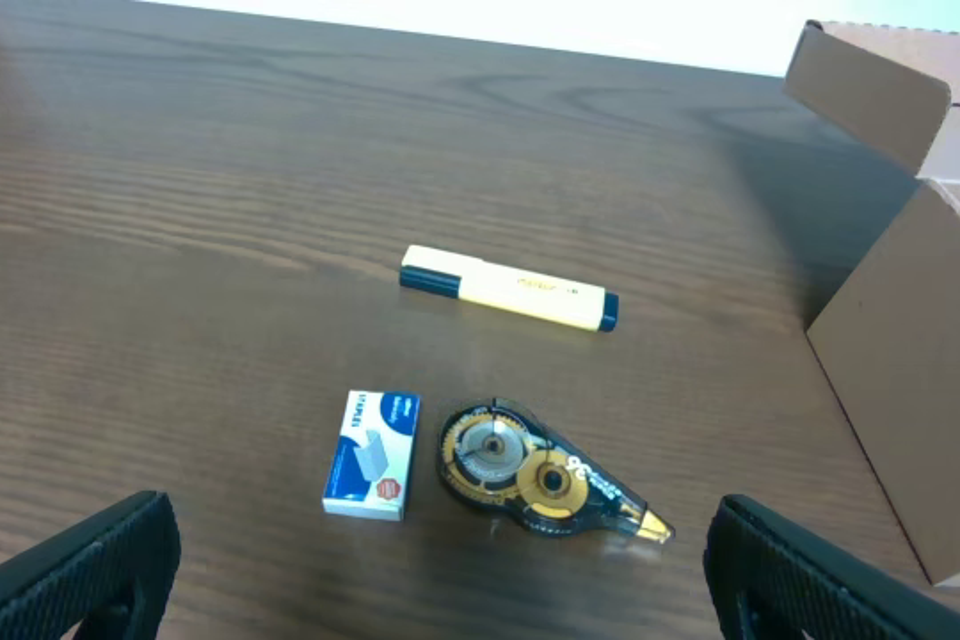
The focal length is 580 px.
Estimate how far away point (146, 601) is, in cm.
8.7
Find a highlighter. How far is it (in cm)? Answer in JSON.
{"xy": [562, 301], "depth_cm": 30.1}
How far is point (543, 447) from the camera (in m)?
0.240
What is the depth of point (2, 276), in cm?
30.4
